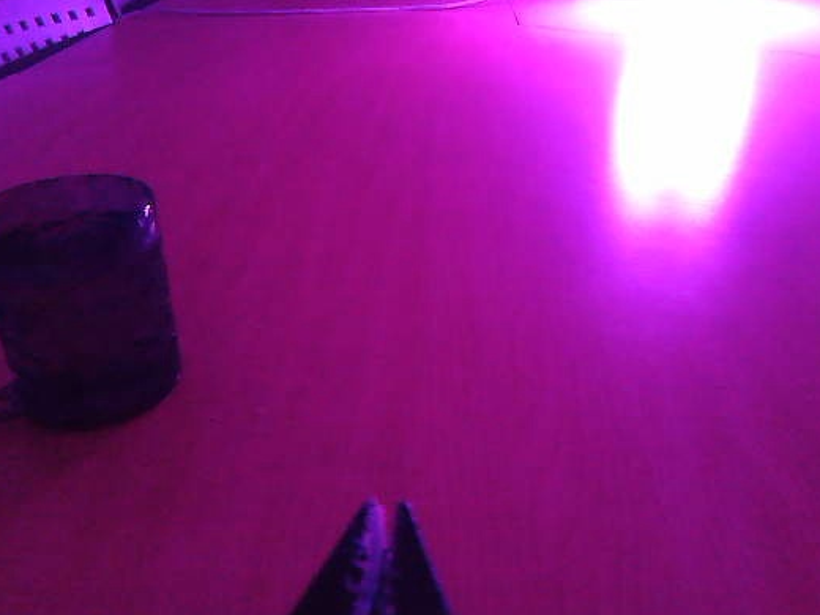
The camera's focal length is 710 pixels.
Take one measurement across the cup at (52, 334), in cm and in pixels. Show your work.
Physical size ≈ 11.5 cm
Opposite edges: (28, 184), (67, 427)
Apparent size = √((67 - 28)² + (427 - 184)²) = 246 px
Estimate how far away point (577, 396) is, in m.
0.36
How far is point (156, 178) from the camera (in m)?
0.61
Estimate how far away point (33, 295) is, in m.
0.30
